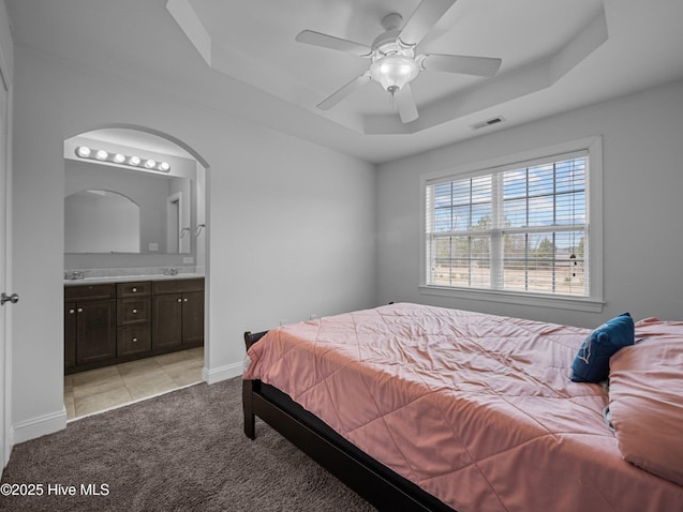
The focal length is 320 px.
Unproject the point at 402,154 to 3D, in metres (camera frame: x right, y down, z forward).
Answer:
(0.81, -1.35, 4.24)

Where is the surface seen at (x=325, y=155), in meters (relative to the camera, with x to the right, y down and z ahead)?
(-0.20, -1.26, 4.01)

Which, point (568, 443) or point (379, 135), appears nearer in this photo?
point (568, 443)

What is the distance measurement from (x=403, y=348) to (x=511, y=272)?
2244 millimetres

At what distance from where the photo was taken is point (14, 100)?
2028mm

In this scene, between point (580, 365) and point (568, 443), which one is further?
point (580, 365)

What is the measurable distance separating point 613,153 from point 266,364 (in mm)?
3318

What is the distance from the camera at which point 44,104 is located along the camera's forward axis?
214 cm

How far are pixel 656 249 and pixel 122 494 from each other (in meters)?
3.96

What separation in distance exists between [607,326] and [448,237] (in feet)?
8.31

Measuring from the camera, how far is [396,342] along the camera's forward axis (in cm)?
191

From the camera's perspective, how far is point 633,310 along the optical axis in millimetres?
2678

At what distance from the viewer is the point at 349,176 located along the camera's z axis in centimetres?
430

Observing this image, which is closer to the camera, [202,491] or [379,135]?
[202,491]

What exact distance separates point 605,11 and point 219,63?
2458 millimetres

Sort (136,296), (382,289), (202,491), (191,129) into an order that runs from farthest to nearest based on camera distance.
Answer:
(382,289) → (136,296) → (191,129) → (202,491)

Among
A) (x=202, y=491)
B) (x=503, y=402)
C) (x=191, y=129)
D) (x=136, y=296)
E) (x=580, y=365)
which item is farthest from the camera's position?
(x=136, y=296)

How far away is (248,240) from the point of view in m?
3.25

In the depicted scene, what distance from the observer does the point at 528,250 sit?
3.32 meters

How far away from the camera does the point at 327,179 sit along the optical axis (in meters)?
4.04

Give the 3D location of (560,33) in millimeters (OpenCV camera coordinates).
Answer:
(1537, -1564, 2238)

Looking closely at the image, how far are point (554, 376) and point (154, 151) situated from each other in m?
4.89

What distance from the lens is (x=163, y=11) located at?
1.80 m
